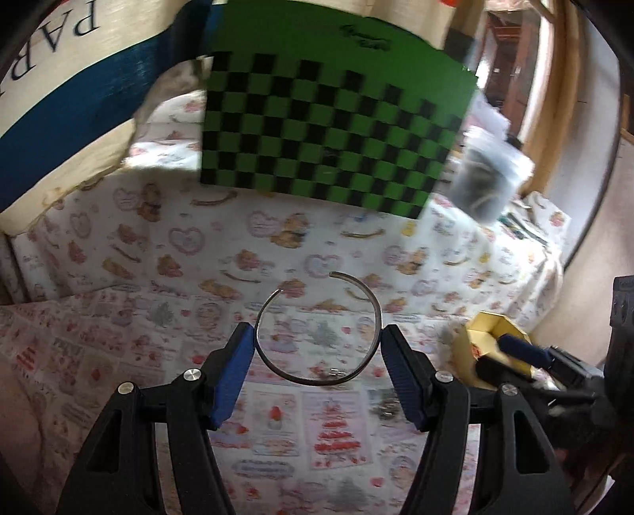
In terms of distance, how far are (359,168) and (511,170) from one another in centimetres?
19.7

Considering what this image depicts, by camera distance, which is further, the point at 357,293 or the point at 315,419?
the point at 357,293

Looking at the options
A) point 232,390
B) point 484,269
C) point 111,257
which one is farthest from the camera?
point 484,269

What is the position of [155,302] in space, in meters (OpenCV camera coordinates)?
(-0.172, 0.041, 0.221)

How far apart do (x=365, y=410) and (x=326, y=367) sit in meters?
0.057

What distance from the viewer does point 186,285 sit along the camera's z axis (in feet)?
0.766

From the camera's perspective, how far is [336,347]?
23.9 centimetres

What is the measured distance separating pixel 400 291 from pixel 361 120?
20.0cm

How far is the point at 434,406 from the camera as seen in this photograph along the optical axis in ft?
0.204

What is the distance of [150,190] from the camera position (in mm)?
164

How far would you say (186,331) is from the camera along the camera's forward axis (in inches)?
8.15

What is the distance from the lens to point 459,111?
0.400 ft

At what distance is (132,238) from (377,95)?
0.239m

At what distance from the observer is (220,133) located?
12.7cm

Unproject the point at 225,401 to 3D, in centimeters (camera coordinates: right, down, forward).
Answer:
(-3.1, 4.8, 7.1)

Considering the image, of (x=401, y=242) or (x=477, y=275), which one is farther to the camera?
(x=477, y=275)

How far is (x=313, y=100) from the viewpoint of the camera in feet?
0.391
